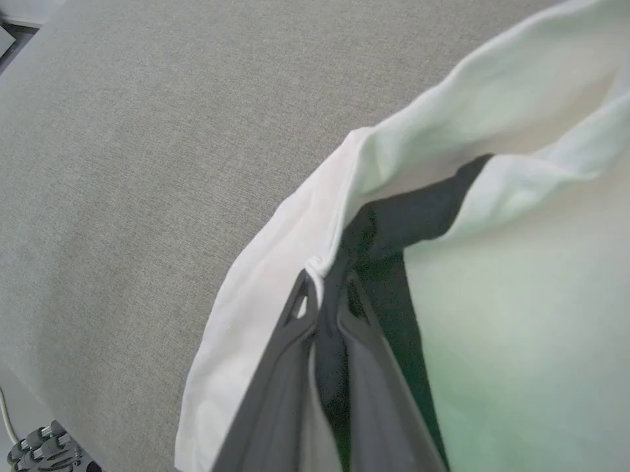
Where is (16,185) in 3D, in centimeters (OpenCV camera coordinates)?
(-27.6, -4.7, 29.9)

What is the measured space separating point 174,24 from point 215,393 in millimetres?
348

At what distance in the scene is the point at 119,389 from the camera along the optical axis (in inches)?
8.39

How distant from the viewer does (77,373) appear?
230 millimetres

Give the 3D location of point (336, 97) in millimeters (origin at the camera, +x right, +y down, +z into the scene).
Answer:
(15, -99, 228)

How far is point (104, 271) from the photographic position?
23.7 centimetres

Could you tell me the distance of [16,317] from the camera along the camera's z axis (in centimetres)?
26.1

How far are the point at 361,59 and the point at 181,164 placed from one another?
0.508 ft

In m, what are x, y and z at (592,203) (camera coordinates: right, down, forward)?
(0.137, -0.016, 0.150)

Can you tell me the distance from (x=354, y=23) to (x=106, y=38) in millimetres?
275

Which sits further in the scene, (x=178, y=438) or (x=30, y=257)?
(x=30, y=257)

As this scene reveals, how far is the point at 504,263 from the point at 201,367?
0.541 ft

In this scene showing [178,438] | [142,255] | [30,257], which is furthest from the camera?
[30,257]

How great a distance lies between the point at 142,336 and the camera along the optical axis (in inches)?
8.39

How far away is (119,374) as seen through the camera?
21.5 cm

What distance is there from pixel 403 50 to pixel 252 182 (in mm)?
148

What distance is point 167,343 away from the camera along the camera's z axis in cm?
20.5

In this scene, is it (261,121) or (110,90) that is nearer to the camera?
(261,121)

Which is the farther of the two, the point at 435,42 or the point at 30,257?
the point at 30,257

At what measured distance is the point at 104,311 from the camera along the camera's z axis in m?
0.230

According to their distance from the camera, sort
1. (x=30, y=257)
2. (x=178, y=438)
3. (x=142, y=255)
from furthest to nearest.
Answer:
(x=30, y=257) > (x=142, y=255) > (x=178, y=438)

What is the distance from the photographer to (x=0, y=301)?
271 mm

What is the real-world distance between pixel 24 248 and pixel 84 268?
0.080 meters
